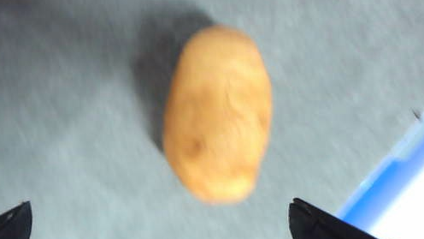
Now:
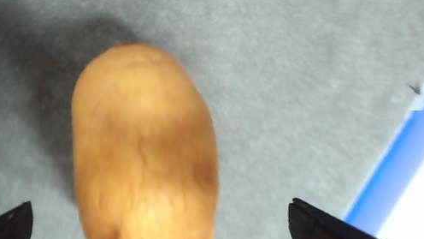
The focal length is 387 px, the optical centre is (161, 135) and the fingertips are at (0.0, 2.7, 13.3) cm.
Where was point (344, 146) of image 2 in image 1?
[356, 147]
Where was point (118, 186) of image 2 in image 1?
[207, 113]
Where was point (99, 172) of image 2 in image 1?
[195, 102]
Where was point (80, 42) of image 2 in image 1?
[181, 25]
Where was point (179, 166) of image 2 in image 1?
[248, 112]
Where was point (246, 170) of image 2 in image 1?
[280, 148]
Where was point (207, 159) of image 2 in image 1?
[265, 115]
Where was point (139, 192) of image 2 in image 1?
[220, 120]
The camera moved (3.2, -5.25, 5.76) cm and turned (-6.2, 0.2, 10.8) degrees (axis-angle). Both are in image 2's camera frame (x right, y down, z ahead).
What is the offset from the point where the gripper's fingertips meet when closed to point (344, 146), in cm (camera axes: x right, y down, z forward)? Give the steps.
In image 1: (356, 147)
Lens distortion: small
Corrected for the turn = (356, 147) rotated by (6.2, -0.2, -10.8) degrees = (351, 68)
Disparity in y = 68 - 146 = -78 px
Pixels from centre = 68 - 135 = -67 px
Depth = (focal length * move down - pixels from centre * move ahead) / disparity = (387 * (-5.25) - (-67) * 5.76) / (-78) = (-2031.75 - (-385.92)) / (-78) = -1645.83 / (-78) = 21.1 cm
Right of the camera = (x - centre x) * depth / focal length = (344 - 161) * 21.1 / 387 = 10.0 cm
Down from the camera = (y - centre y) * depth / focal length = (146 - 135) * 21.1 / 387 = 0.6 cm
Offset = (right, down, depth) - fingertips = (10.0, 0.6, 21.1) - (0.0, 2.7, 13.3) = (10.0, -2.1, 7.8) cm
If I closed now, would that point be between the fingertips? no
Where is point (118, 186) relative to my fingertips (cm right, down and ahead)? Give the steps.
In image 1: (207, 113)
Lens distortion: small
Corrected for the turn = (207, 113) rotated by (6.2, -0.2, -10.8) degrees = (197, 63)
Disparity in y = 63 - 186 = -123 px
Pixels from centre = 63 - 135 = -72 px
Depth = (focal length * move down - pixels from centre * move ahead) / disparity = (387 * (-5.25) - (-72) * 5.76) / (-123) = (-2031.75 - (-414.72)) / (-123) = -1617.03 / (-123) = 13.1 cm
Right of the camera = (x - centre x) * depth / focal length = (118 - 161) * 13.1 / 387 = -1.5 cm
Down from the camera = (y - centre y) * depth / focal length = (186 - 135) * 13.1 / 387 = 1.7 cm
Offset = (right, down, depth) - fingertips = (-1.5, 1.7, 13.1) - (0.0, 2.7, 13.3) = (-1.5, -1.0, -0.2) cm
If I closed now, would that point be between the fingertips? yes
